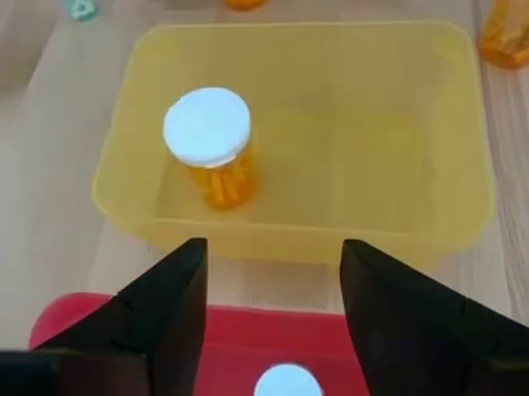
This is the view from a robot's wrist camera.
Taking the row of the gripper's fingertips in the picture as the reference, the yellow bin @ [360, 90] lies above it.
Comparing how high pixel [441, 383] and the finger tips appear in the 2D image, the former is lower.
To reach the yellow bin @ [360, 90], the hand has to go right.
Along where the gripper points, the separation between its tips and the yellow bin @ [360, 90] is 0.205 meters.
